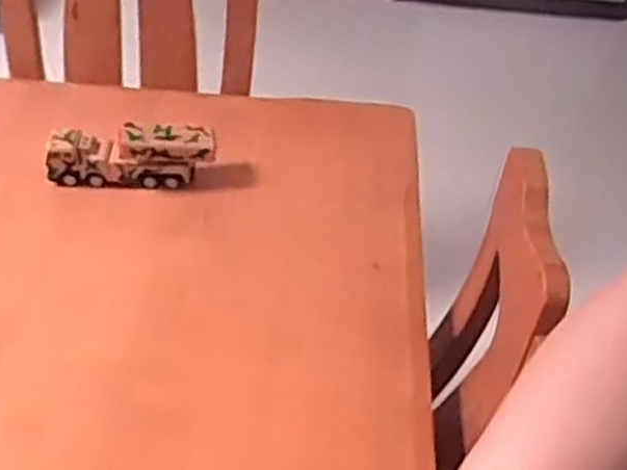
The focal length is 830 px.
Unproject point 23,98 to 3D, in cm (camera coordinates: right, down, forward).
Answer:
(-37.4, -17.6, 108.5)

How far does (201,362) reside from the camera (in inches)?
31.69

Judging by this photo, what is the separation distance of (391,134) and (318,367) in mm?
374

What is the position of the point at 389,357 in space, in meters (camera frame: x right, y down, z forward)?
(0.078, 0.126, 0.851)

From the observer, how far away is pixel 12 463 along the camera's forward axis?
69.9 centimetres

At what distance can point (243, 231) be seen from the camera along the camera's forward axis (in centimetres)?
94.1

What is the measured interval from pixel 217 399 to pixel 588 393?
1.495ft

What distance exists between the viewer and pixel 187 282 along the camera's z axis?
0.87 metres

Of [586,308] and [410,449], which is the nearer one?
[586,308]

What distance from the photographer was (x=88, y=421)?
735mm

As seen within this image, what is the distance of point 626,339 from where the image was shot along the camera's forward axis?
0.38 m

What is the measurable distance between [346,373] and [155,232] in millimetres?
268

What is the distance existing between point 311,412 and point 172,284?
0.661 feet

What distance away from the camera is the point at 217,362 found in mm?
810

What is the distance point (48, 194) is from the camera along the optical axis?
37.45 inches

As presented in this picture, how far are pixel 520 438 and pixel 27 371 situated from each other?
0.53m

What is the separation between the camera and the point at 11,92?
1.09 metres

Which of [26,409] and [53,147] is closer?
[26,409]

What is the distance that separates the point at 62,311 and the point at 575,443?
0.58m

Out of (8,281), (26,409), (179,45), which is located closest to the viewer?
(26,409)

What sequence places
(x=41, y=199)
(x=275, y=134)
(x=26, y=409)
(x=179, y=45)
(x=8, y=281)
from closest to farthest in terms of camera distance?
(x=26, y=409), (x=8, y=281), (x=41, y=199), (x=275, y=134), (x=179, y=45)

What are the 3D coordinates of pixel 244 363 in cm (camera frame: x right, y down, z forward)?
(-6.7, 12.5, 81.4)

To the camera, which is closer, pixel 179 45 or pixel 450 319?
pixel 450 319
